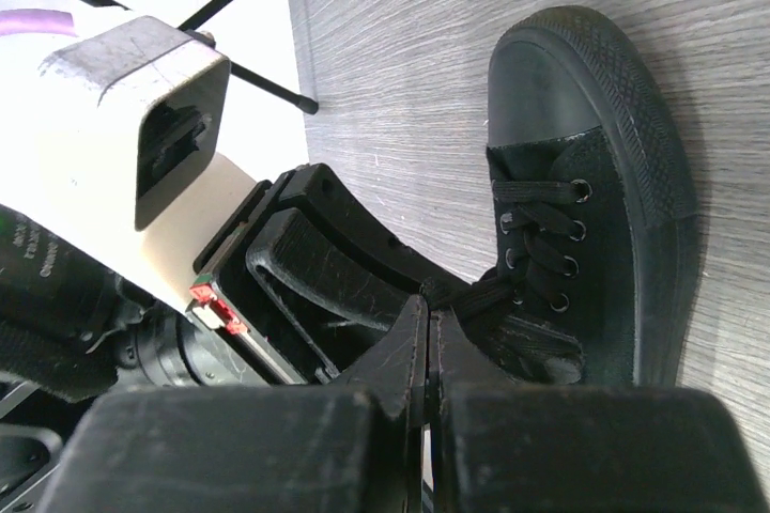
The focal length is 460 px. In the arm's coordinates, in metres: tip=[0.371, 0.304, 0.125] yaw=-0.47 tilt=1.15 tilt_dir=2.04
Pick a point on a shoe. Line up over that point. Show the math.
Shoe: pixel (598, 237)
Spot straight below the gripper: (592, 274)
Gap right in the image ≈ 0.001 m
Gap up in the image ≈ 0.015 m
Image right, in the arm's axes = (cos(yaw), sin(yaw)) = (cos(-0.47), sin(-0.47)) = (0.892, -0.453)
Image up, in the arm's axes = (-sin(yaw), cos(yaw)) = (0.453, 0.892)
Move = gap right × image right + gap up × image up = 0.001 × (0.892, -0.453) + 0.015 × (0.453, 0.892) = (0.008, 0.013) m
Goal = tip + move = (0.371, 0.304) + (0.008, 0.013) = (0.379, 0.317) m
Length of the move = √(0.008² + 0.013²) = 0.015 m
Lined up already (within 0.02 m)? 0.015 < 0.02, so yes
